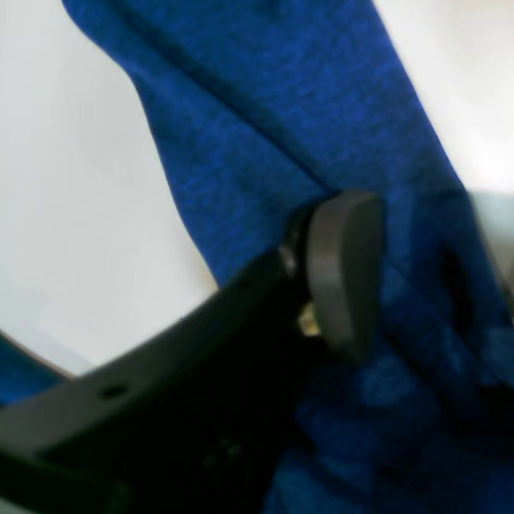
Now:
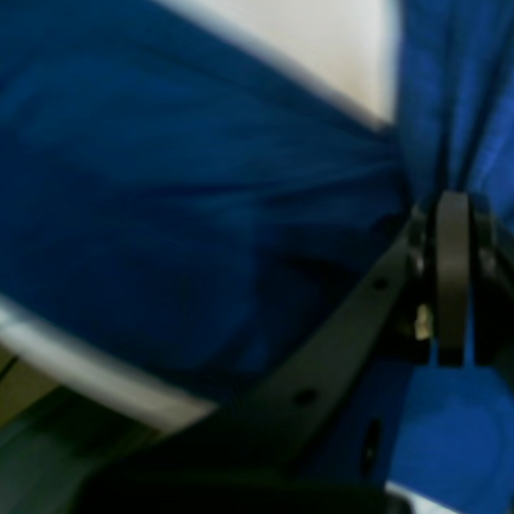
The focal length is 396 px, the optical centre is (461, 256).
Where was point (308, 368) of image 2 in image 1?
on the gripper
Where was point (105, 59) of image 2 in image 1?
out of view
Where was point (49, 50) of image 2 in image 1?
out of view
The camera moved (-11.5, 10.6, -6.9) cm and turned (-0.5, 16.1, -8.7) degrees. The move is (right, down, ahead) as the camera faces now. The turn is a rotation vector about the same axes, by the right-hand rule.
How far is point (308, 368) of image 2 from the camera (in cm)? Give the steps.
Same point in image 1: it moves with the camera, so can't triangulate
Depth by eye ≈ 6.2 cm
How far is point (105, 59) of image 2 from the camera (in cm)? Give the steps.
Same point in image 1: out of view, so can't triangulate
Depth by eye ≈ 14.9 cm
